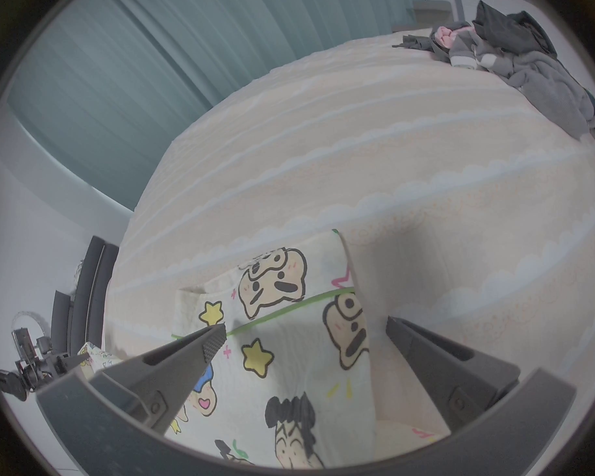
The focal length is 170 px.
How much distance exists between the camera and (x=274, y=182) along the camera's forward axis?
162 mm

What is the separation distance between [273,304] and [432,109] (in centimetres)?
24.0

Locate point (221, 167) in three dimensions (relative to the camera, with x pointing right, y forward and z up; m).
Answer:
(-0.117, 0.237, 0.109)

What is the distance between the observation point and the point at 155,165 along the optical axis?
1.217 m

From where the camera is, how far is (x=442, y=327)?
6.2cm

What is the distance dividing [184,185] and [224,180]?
14.4 cm

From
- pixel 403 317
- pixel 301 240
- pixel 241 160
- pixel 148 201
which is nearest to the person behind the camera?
pixel 403 317

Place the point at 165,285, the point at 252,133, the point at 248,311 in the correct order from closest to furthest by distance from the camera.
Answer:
the point at 248,311, the point at 165,285, the point at 252,133

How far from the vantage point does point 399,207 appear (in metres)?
0.099

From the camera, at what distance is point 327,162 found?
14.5cm

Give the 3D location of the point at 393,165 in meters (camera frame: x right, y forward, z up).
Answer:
(0.074, 0.114, 0.056)

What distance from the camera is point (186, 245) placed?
0.610 feet

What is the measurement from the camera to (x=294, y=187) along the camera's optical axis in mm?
147

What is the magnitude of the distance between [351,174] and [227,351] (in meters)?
0.162

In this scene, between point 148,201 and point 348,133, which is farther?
point 148,201

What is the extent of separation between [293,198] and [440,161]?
12.4 centimetres

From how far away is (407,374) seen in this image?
0.194 ft

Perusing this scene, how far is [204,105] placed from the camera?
897 millimetres

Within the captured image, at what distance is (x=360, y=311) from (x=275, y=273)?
0.053m

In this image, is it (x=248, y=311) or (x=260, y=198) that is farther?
(x=260, y=198)

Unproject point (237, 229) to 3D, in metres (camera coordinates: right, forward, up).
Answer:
(-0.056, 0.154, 0.008)

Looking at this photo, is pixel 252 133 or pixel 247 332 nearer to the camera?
pixel 247 332

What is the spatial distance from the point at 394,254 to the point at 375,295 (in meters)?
0.026
